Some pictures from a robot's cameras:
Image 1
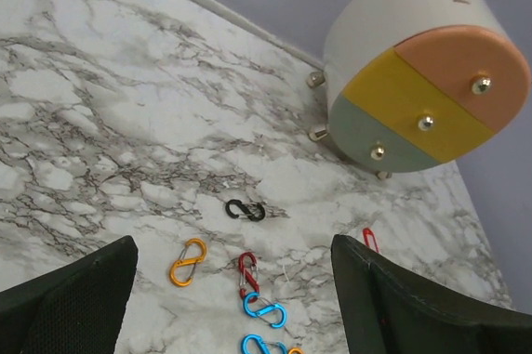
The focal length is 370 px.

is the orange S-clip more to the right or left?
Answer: Left
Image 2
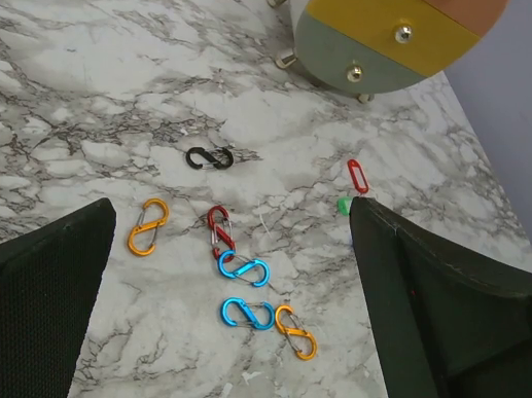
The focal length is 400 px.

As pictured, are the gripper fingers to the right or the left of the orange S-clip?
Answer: Right
